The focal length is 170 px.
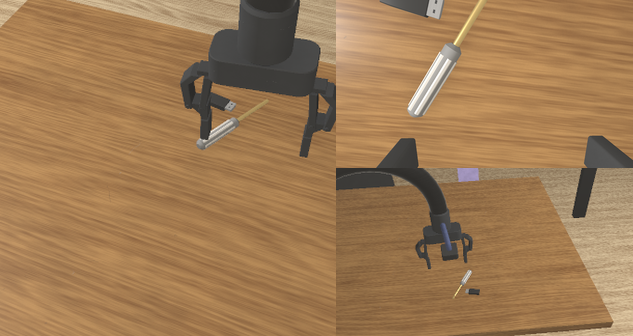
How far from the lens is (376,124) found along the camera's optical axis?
13.9cm

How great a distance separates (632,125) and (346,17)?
0.791 ft

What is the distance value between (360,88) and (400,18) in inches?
2.53

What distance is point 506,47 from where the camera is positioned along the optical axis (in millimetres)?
126

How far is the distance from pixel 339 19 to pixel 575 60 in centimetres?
17.6

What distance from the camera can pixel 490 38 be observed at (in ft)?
0.41

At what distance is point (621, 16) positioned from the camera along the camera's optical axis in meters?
0.12

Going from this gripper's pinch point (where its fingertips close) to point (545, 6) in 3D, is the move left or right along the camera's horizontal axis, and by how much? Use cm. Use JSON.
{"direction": "right", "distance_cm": 3.3}

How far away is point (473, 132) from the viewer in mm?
142

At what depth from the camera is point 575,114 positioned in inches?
5.51

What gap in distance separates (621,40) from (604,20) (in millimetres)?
21

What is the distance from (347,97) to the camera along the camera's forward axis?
0.13 meters

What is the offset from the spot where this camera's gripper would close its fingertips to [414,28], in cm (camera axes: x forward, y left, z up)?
(2.3, 6.1, 8.0)

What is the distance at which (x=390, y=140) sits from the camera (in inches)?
5.61

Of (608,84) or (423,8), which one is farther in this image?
(608,84)

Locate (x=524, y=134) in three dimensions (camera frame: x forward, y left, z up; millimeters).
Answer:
(143, -34, -43)

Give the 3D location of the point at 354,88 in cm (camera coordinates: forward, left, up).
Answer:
(13.2, 10.2, -0.3)

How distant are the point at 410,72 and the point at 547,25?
4.29 inches

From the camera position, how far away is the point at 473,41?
0.12 meters

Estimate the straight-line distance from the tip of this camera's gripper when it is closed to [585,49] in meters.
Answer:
0.10

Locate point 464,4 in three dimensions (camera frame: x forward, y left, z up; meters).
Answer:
(0.119, 0.014, 0.057)
